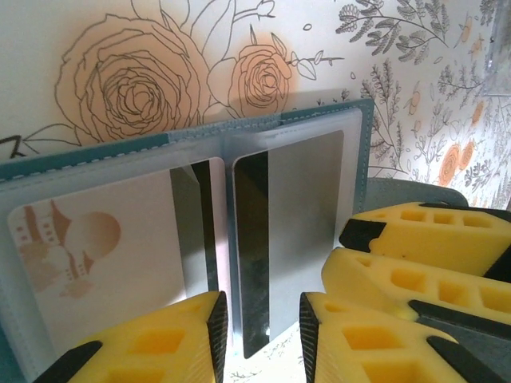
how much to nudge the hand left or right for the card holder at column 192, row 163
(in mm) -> 20 millimetres left
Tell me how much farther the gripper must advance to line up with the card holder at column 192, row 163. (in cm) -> 1.2 centimetres
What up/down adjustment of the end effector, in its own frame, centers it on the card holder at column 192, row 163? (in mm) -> 41 millimetres up
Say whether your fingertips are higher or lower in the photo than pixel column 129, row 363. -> higher
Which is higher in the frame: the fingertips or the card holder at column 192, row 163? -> the card holder at column 192, row 163
